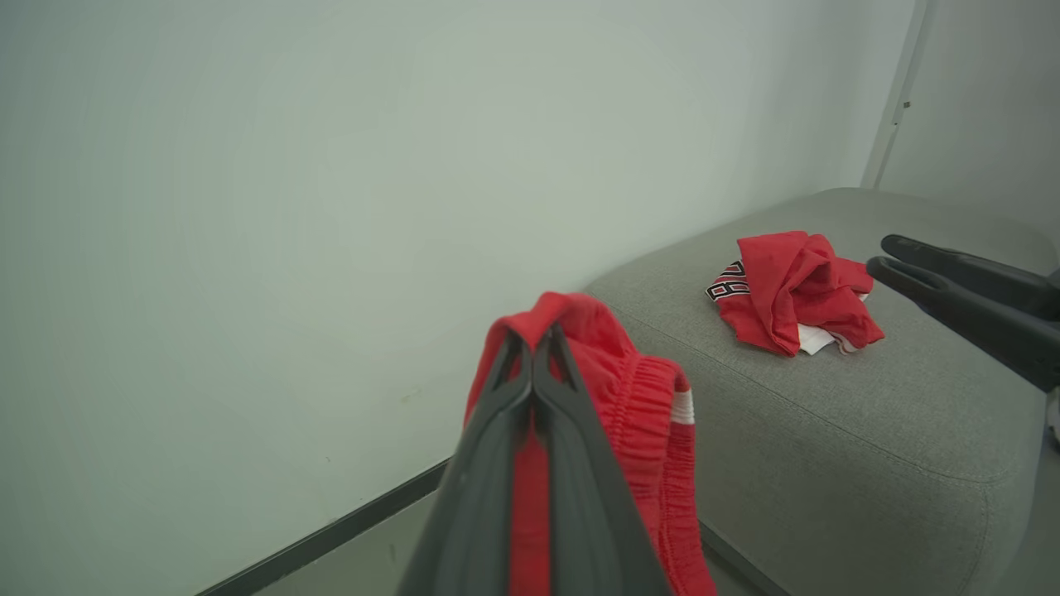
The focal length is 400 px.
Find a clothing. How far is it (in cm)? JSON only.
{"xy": [789, 286], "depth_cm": 42.6}
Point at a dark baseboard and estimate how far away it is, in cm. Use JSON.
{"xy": [344, 528], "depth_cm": 60.0}
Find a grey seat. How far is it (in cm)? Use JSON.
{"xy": [866, 448], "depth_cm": 36.8}
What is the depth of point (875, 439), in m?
0.368
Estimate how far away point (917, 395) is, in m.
0.384
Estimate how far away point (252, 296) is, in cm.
41.3
